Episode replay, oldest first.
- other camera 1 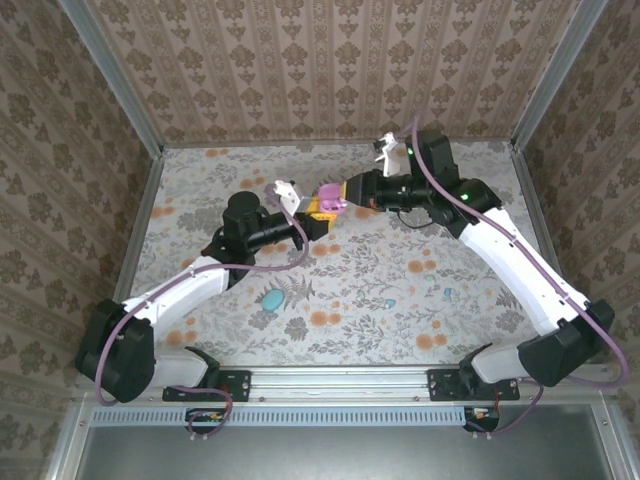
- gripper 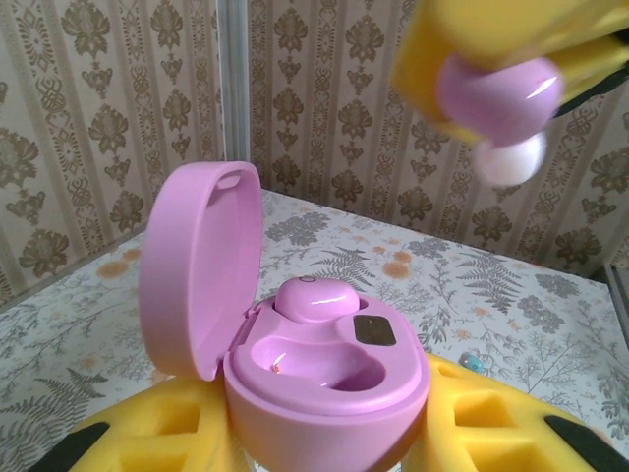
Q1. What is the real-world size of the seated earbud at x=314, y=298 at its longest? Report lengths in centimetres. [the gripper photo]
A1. 2.1 cm

